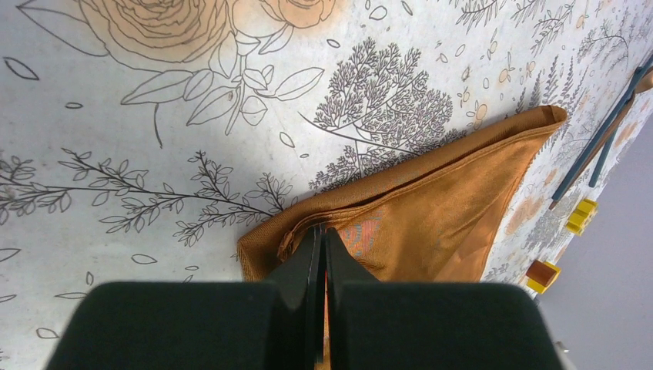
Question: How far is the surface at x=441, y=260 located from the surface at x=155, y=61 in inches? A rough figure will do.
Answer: 9

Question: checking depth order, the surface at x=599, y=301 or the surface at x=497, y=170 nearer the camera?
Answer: surface at x=497, y=170

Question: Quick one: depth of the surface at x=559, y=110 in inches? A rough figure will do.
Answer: 9

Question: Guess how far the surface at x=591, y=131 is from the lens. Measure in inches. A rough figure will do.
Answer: 14

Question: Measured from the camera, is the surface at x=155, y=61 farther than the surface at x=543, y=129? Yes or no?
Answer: No.

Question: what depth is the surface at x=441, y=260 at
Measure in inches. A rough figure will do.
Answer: 10

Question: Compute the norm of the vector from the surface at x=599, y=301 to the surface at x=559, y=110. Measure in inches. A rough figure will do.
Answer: 25

